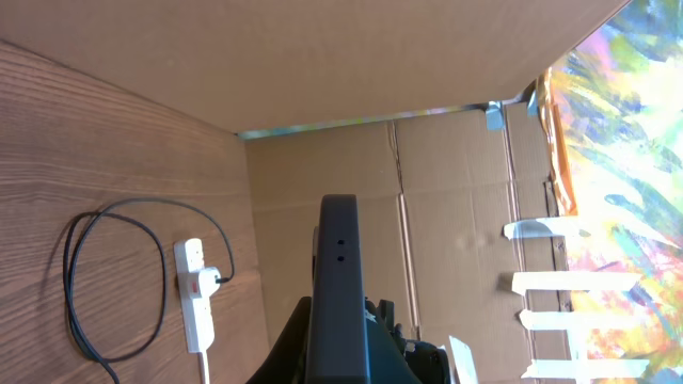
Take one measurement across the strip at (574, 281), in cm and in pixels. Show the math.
Physical span: about 33.0 cm
Opposite edges: (512, 283), (638, 280)
Apparent span = sqrt((638 - 512)^2 + (283 - 280)^2) = 126 px
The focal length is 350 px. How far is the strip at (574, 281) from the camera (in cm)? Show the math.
Distance = focal length * physical span / apparent span = 350 * 33.0 / 126 = 91.7 cm
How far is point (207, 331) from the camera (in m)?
0.66
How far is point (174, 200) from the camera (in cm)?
64.9
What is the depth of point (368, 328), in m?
0.07
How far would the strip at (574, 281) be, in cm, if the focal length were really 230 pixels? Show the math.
Distance = focal length * physical span / apparent span = 230 * 33.0 / 126 = 60.2 cm
